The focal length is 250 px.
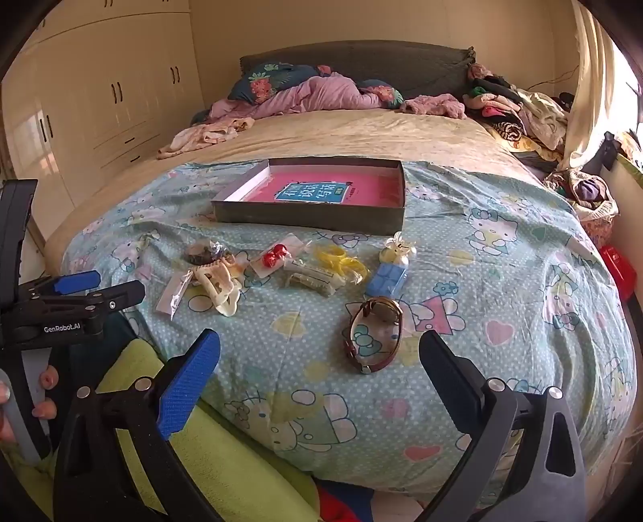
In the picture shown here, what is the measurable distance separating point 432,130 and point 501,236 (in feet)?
2.54

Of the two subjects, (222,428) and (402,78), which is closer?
(222,428)

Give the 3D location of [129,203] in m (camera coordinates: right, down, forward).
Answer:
(-0.552, -0.176, 0.545)

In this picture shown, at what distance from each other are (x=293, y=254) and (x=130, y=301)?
192mm

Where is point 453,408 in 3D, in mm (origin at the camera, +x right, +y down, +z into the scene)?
(50, 54, 71)

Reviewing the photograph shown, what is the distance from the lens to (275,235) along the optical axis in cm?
33.8

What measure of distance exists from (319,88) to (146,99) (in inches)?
71.26

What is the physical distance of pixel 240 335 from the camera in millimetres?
241

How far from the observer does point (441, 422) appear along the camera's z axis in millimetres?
159

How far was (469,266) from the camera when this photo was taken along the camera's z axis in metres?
0.26

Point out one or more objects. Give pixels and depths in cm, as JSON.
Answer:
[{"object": "card", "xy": [275, 255], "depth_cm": 29.3}, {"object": "open grey box", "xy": [314, 219], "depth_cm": 34.0}, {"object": "white flower", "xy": [398, 247], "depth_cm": 27.6}, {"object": "brown watch", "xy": [374, 333], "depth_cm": 23.0}]

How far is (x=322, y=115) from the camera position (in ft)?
3.95

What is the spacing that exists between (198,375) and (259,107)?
5.585 ft

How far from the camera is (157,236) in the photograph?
14.99 inches

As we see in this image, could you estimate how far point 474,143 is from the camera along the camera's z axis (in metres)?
0.72

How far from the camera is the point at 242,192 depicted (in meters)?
0.46

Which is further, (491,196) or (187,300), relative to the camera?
(491,196)

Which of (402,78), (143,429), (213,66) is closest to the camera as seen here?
(143,429)
